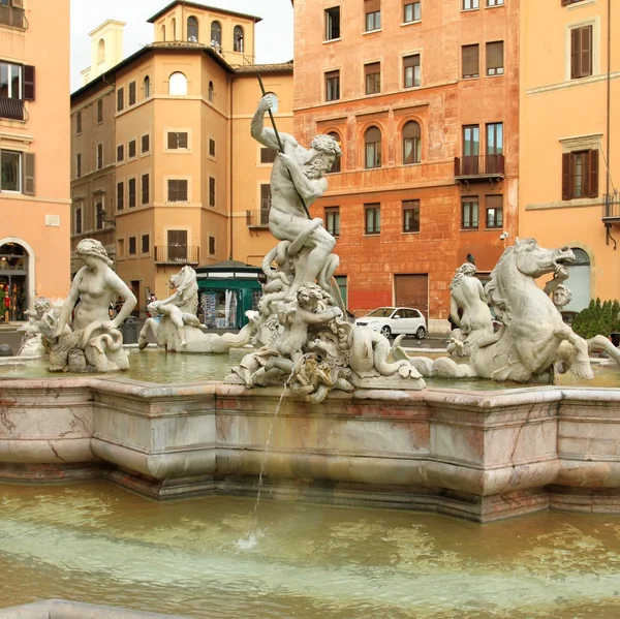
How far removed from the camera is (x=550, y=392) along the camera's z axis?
4918 mm

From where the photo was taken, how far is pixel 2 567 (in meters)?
4.05

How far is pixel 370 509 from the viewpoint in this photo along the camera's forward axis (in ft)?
16.7

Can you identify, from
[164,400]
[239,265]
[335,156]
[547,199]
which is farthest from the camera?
[239,265]

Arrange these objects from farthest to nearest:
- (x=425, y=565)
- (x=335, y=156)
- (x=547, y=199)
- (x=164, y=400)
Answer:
1. (x=547, y=199)
2. (x=335, y=156)
3. (x=164, y=400)
4. (x=425, y=565)

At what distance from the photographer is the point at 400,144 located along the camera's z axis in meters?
33.5

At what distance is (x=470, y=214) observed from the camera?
105 feet

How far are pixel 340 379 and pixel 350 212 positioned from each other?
3006 centimetres

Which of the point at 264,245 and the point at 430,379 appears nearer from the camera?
the point at 430,379

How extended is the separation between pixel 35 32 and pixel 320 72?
12.0m

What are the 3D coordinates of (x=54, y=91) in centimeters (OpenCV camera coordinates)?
(-998, -851, 3150)

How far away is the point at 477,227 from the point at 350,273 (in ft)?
19.4

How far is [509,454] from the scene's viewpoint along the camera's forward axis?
15.8 ft

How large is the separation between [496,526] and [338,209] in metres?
31.0

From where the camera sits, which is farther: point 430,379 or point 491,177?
point 491,177

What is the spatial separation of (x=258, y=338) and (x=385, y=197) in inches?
1028

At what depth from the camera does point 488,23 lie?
3130 cm

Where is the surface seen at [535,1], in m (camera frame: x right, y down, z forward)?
(8.47, -11.55, 30.28)

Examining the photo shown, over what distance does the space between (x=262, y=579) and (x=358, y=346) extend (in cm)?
163

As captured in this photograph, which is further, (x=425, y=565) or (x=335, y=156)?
(x=335, y=156)

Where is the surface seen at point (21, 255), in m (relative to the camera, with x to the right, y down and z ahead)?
(-10.99, -2.04, 30.70)

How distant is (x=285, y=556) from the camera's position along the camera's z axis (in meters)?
4.24

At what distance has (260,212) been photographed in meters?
46.6
